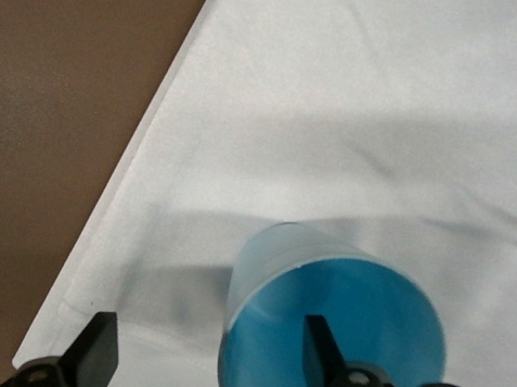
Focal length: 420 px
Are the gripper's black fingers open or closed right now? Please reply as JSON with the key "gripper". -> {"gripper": "open"}
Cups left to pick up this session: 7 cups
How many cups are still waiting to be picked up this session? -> 7 cups
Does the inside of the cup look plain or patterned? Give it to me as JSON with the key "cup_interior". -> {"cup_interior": "plain"}
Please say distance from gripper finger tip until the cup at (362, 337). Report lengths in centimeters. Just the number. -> 6.5
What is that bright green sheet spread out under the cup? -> The sheet is white, not green.
